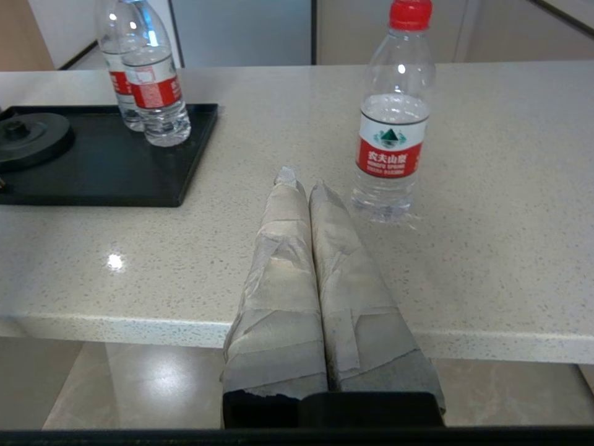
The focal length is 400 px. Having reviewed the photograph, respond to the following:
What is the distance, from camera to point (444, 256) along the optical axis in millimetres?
395

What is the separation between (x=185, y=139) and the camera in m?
0.552

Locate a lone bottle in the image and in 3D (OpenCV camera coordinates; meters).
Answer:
(391, 118), at (0.080, -0.090, 0.347)

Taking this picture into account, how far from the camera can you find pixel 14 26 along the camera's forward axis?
2396 mm

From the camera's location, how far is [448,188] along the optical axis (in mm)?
472

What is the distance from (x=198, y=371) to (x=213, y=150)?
89.9cm

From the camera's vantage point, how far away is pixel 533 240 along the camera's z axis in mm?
411

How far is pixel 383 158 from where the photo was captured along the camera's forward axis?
0.372 metres

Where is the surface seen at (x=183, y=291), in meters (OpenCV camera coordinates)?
(-0.105, 0.063, 0.360)

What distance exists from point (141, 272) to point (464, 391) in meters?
1.113

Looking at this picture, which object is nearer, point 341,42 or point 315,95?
point 315,95

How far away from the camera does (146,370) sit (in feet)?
3.991

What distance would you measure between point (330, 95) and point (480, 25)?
133.3cm

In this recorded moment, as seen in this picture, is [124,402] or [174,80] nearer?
[174,80]

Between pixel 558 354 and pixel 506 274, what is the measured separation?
76 mm

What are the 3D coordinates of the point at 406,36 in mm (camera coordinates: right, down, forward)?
(86, -149, 321)

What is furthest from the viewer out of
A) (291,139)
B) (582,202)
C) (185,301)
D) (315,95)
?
(315,95)

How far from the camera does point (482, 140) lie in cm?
54.7
